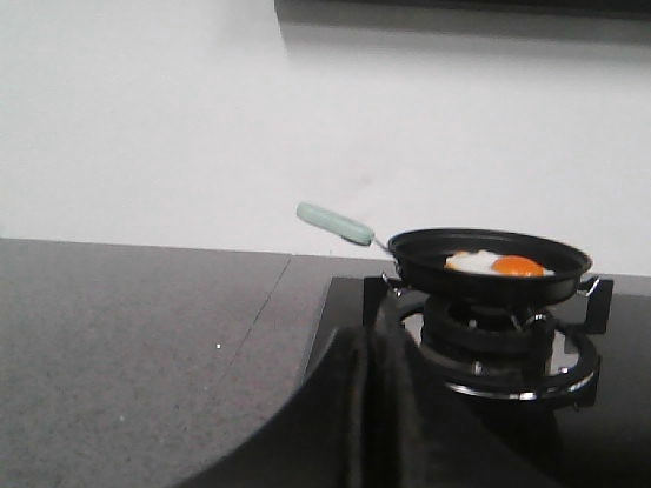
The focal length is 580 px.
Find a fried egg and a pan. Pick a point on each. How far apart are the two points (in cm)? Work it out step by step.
Fried egg: pixel (483, 262), depth ≈ 48.6 cm
Pan: pixel (469, 287), depth ≈ 40.1 cm
Difference in the image plane ≈ 2.9 cm
Depth difference = 48.6 − 40.1 = 8.5 cm
Total distance = √(difference in the image plane² + depth difference²) = √(2.9² + 8.5²) = 9.0 cm
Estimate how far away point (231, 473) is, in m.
0.06
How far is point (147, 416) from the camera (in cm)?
37.6
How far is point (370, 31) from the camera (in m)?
0.69
